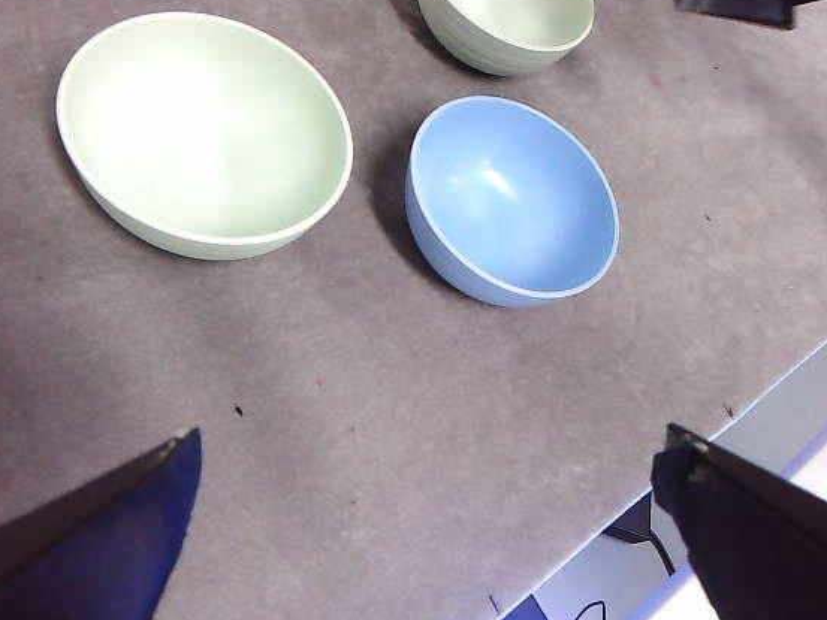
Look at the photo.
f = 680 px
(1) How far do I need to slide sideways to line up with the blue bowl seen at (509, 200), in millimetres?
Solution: 50 to the right
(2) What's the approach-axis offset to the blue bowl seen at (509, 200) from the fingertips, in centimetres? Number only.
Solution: 34.4
